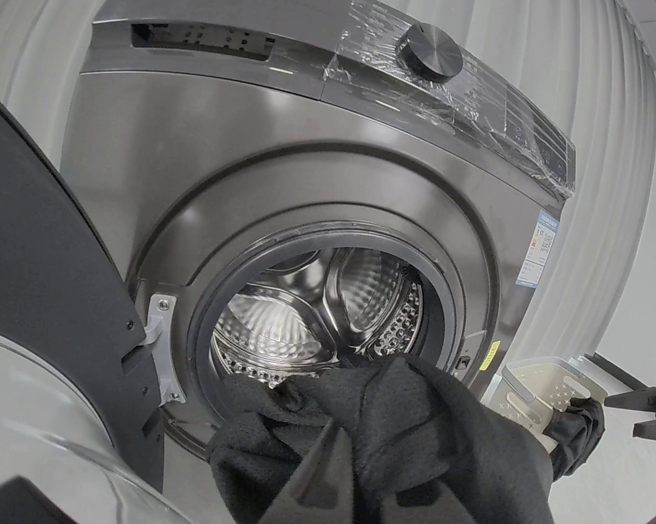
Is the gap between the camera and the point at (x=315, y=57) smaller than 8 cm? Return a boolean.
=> False
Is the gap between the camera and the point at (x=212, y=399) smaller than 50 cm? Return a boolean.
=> True
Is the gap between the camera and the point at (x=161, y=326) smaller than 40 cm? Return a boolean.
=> True
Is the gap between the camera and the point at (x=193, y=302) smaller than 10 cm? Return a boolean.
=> False
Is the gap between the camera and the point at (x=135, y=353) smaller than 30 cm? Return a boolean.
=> True
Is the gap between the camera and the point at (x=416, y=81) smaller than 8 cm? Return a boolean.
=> False
